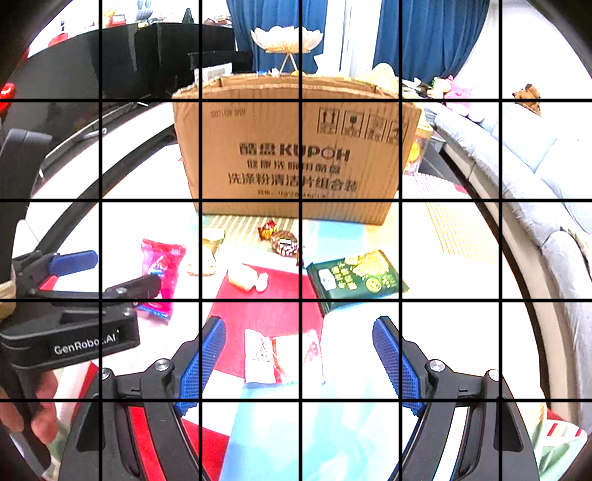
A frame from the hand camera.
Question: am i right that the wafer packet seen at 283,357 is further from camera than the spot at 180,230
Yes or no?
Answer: no

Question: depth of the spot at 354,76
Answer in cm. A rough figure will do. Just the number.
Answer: 188

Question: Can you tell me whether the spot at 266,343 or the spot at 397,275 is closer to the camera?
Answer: spot at 266,343

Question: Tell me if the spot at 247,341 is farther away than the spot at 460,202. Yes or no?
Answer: no

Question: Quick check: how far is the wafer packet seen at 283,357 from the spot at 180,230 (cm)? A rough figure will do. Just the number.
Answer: 19

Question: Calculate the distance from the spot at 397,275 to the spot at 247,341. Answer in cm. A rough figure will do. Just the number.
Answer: 15

